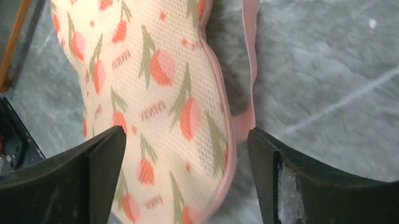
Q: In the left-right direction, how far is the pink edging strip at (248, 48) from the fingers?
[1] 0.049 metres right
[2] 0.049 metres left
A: 1
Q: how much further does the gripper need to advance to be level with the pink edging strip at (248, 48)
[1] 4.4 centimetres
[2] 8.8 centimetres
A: 2
